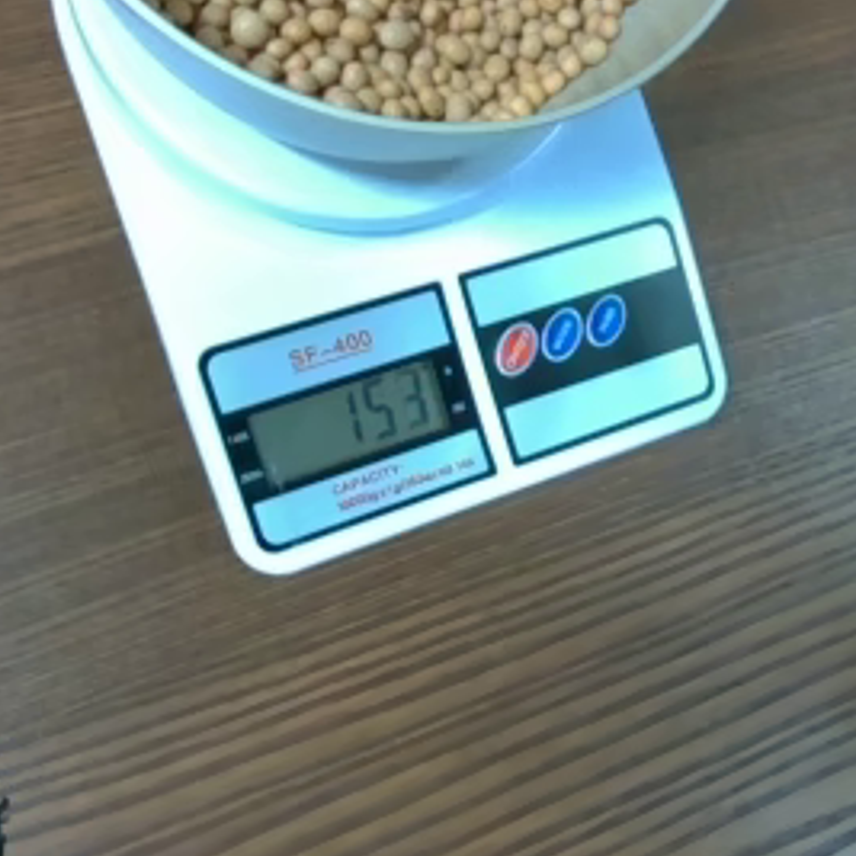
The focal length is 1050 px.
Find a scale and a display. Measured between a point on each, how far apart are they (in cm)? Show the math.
Scale: pixel (434, 325), depth ≈ 28.6 cm
Display: pixel (357, 421), depth ≈ 28.0 cm
Gap in the image plane ≈ 3.3 cm
Depth gap = 28.6 - 28.0 = 0.6 cm
Straight-line distance = √(gap in the image plane² + depth gap²) = √(3.3² + 0.6²) = 3.4 cm
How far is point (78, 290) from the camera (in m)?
0.28
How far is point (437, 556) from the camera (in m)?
0.30
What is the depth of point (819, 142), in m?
0.35
